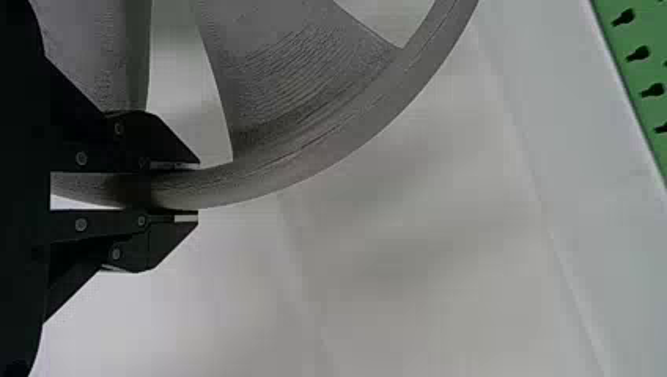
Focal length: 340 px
The z-distance from the camera to point x=332, y=300 is 0.306 meters.
The range from the camera to point x=502, y=173 is 0.377 meters.
From point x=430, y=253 to point x=272, y=325 it is 0.165 meters.
Out of point x=501, y=74 and point x=219, y=297, closest to the camera is point x=219, y=297.
The camera is separated from point x=549, y=299 by 0.378 meters.
The image puts point x=272, y=325 at a depth of 0.290 meters.
The distance between the camera and point x=430, y=253 comes out to 0.339 meters.
The distance from point x=502, y=173 to point x=219, y=297 is 0.318 meters.
